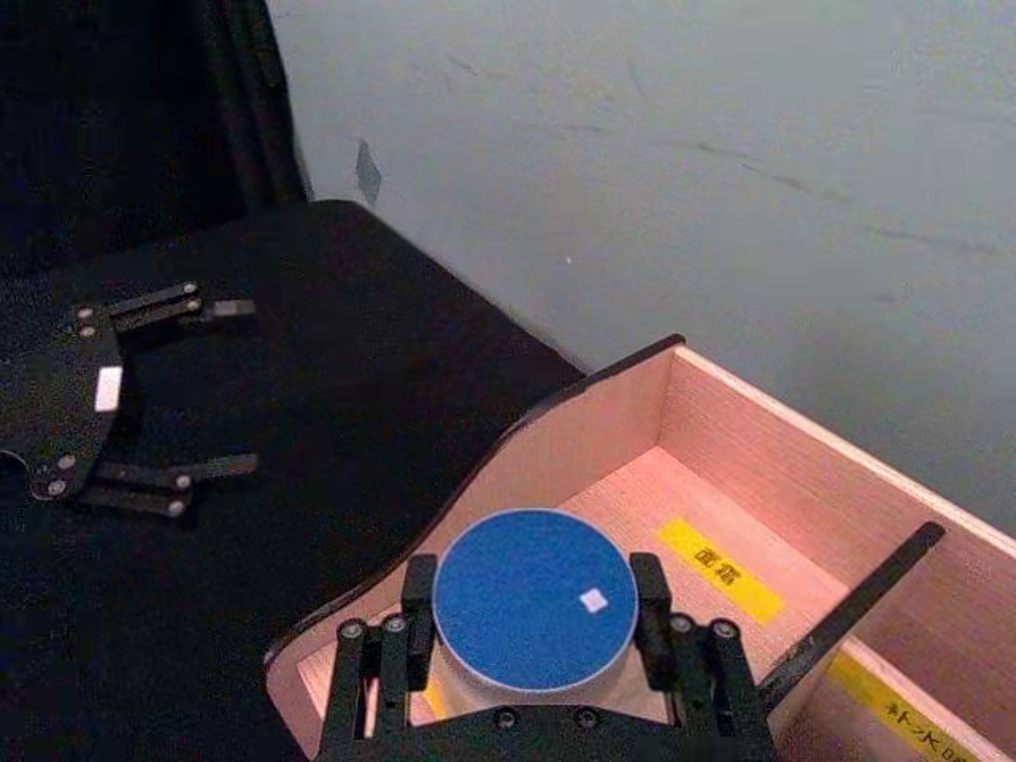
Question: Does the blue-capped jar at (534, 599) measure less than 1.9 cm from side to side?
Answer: No.

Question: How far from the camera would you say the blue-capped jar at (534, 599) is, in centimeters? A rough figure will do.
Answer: 14 cm.

